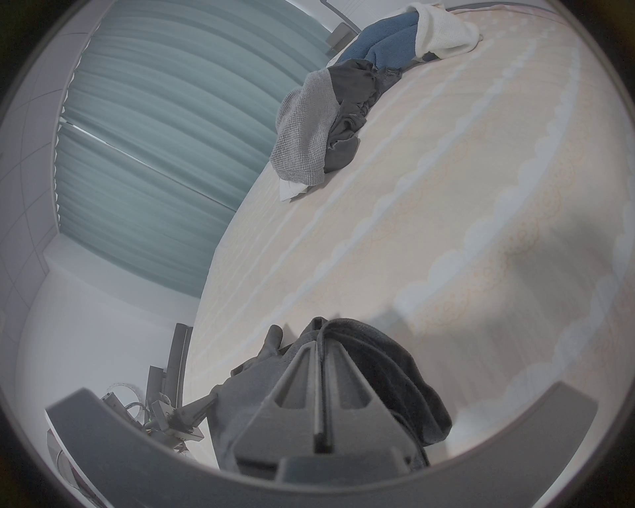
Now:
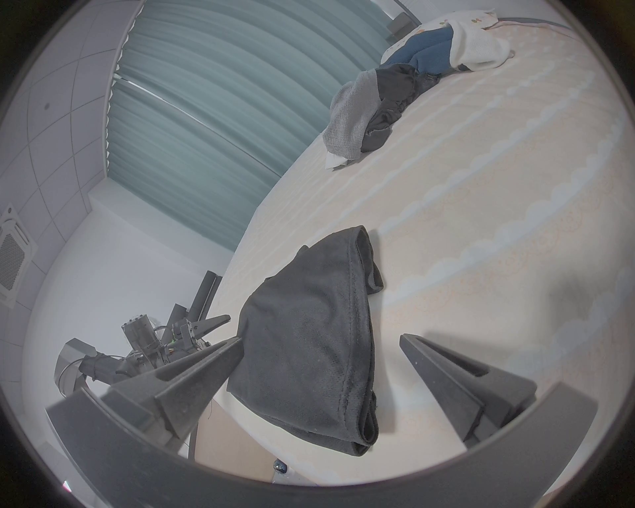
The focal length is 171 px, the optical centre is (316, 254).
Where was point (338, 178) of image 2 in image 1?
[300, 212]
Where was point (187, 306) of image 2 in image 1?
[163, 366]
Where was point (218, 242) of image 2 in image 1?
[183, 290]
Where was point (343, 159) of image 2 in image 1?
[302, 186]
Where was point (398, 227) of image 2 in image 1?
[434, 304]
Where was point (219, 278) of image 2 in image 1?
[190, 329]
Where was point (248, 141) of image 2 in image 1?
[197, 179]
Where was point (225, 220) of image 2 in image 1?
[186, 266]
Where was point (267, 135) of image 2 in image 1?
[216, 170]
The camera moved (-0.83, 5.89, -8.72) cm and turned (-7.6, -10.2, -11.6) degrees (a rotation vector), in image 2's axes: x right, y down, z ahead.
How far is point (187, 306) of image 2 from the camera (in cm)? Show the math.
Match in image 1: (163, 366)
Lens distortion: too large to triangulate
Estimated depth ≈ 215.2 cm
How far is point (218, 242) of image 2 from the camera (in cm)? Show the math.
Match in image 1: (183, 290)
Lens distortion: too large to triangulate
Estimated depth ≈ 251.4 cm
